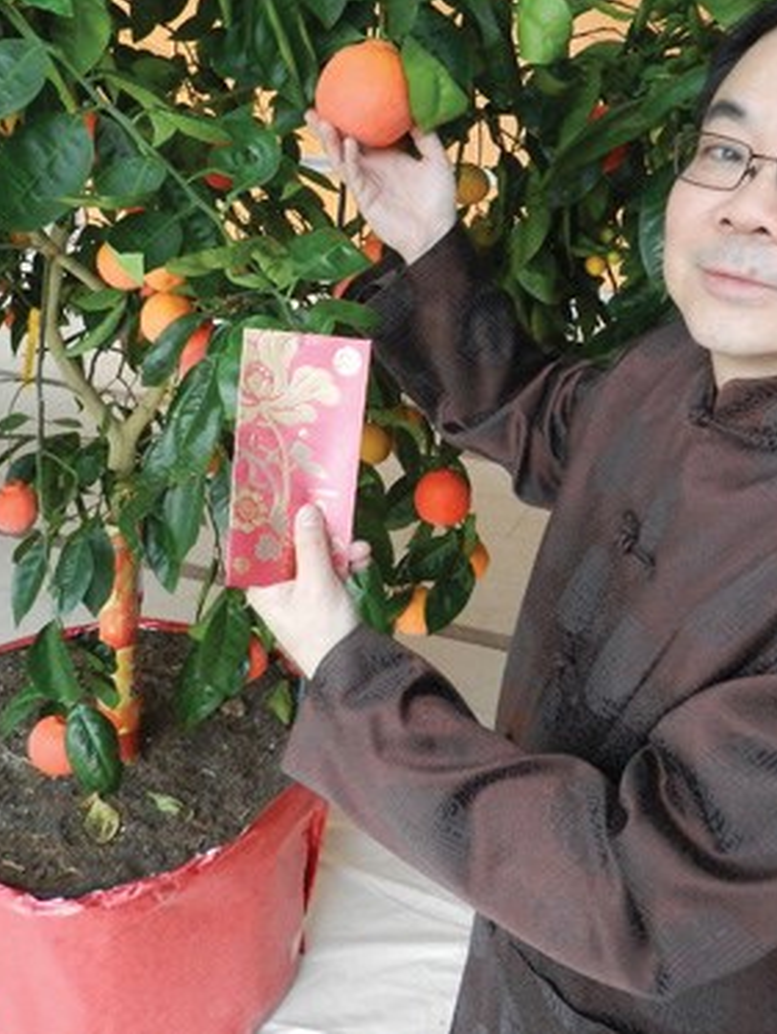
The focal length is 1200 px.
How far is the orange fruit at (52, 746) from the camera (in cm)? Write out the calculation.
Edge pixels: (51, 715), (51, 778)
Physical size ~ 6.7 cm
Size in pixels = 778 - 715 = 63 px
Depth = focal length * physical size / size in pixels = 1200 * 6.7 / 63 = 127.6 cm
